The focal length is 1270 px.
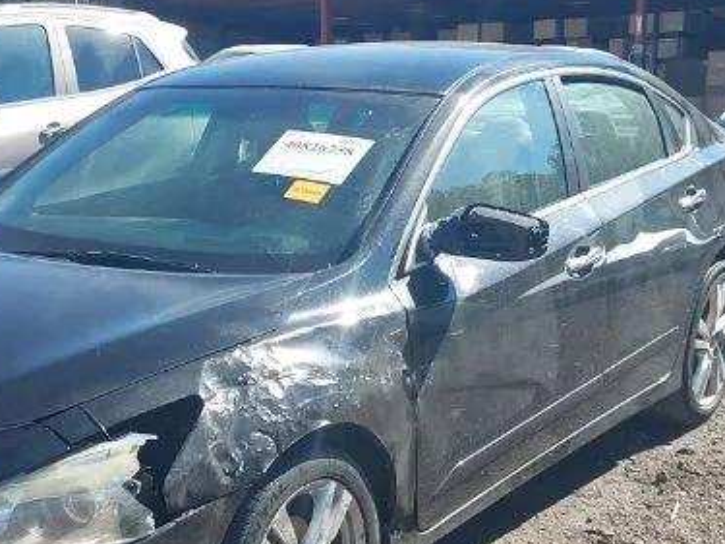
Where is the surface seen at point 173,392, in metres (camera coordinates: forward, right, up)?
(2.81, -0.42, -0.27)

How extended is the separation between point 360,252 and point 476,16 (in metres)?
22.1

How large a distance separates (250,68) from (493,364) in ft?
4.75

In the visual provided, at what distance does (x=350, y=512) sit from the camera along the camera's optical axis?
128 inches

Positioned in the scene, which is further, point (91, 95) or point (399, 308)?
point (91, 95)

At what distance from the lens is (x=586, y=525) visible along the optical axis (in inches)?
179

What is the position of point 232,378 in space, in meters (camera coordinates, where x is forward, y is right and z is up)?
(2.92, -0.30, -0.25)

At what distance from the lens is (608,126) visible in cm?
490

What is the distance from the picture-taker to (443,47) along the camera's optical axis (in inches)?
185

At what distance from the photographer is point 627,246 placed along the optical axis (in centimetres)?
461

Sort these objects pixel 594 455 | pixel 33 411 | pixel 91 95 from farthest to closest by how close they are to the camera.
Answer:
pixel 91 95 → pixel 594 455 → pixel 33 411

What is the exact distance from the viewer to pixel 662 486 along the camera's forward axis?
16.2 ft

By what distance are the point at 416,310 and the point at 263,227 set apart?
51 cm

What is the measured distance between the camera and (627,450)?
17.6ft

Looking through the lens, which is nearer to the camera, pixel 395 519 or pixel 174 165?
pixel 395 519

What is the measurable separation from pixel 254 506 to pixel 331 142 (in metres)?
1.41

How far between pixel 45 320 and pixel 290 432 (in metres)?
0.66

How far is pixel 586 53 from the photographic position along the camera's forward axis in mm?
5112

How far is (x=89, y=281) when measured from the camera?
3.31m

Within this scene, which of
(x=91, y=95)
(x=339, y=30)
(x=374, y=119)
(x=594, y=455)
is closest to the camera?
(x=374, y=119)

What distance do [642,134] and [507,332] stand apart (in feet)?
5.37

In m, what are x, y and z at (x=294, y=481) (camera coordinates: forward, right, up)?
(2.97, -0.16, -0.49)

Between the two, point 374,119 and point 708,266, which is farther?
point 708,266
